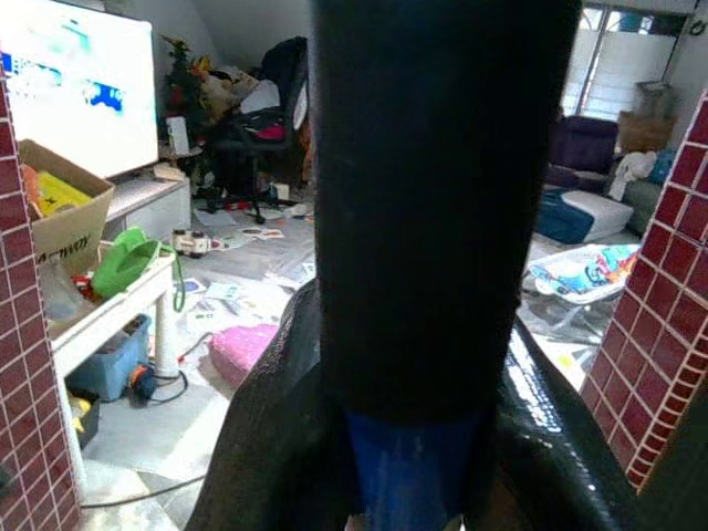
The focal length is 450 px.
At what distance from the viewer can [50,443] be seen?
79.4cm

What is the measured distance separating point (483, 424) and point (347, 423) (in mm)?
18

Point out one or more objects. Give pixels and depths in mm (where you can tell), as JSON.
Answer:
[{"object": "pink bag", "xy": [238, 349]}, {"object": "green bag", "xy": [127, 260], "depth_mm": 1167}, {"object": "red brick pillar", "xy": [653, 333], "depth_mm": 547}, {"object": "thick black broom handle", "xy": [443, 199]}, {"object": "white table", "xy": [112, 315], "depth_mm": 996}]

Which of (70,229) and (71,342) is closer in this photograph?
(71,342)

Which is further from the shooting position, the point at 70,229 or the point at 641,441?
the point at 70,229

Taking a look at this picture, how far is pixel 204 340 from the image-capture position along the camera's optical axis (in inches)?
59.50

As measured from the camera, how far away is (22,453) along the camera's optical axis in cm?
73.1

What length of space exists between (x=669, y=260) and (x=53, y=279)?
47.67 inches

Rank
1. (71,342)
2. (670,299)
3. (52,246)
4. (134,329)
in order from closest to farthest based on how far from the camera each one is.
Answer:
1. (670,299)
2. (71,342)
3. (52,246)
4. (134,329)

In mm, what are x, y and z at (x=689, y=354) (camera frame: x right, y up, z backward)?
(364, -99, -483)

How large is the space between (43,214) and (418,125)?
1360mm

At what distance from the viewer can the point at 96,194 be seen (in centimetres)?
116.7

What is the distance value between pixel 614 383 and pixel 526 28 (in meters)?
0.68

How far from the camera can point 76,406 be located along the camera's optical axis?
3.481 feet

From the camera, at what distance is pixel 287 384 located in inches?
2.37

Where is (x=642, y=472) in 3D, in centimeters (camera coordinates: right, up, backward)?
(35.0, -25.5, -54.2)

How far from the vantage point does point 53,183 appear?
115.9cm

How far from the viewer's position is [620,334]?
616 millimetres
